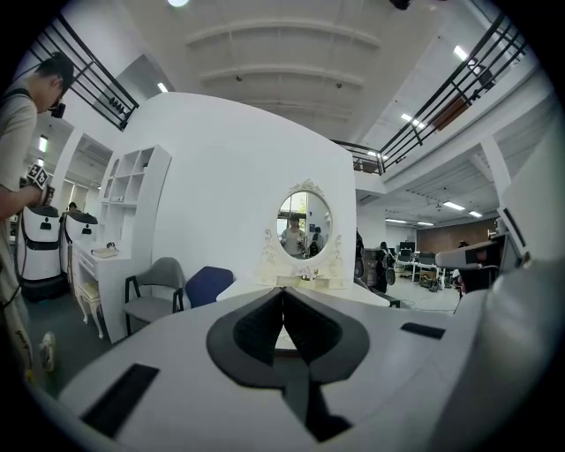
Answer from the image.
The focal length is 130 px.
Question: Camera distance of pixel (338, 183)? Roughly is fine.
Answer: ~114 cm

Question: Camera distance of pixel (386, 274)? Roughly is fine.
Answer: ~297 cm

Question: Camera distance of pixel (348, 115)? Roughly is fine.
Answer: ~376 cm

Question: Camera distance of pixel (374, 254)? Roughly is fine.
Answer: ~350 cm

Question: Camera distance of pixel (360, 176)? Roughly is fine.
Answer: ~286 cm

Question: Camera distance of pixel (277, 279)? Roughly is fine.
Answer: ~90 cm

